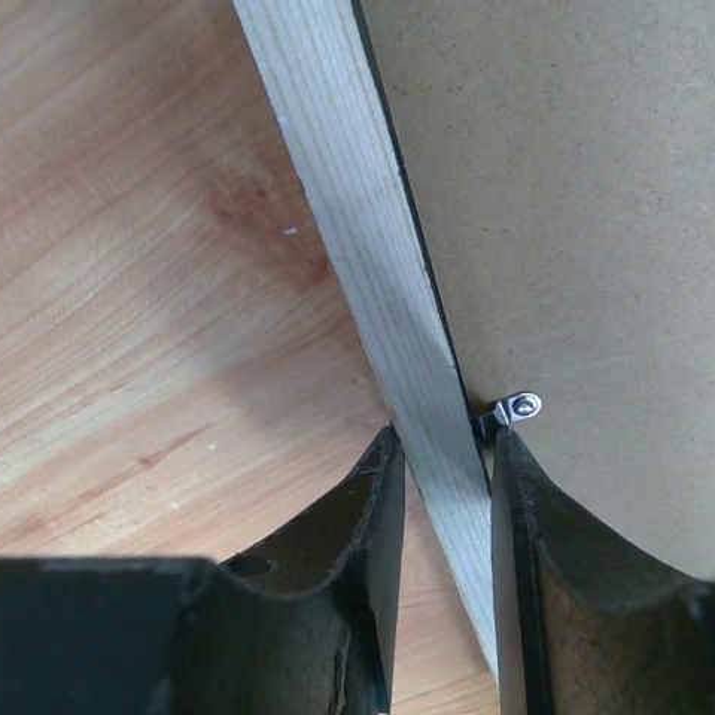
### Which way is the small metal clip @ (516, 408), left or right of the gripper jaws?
right

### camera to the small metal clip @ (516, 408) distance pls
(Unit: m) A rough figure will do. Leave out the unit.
0.15

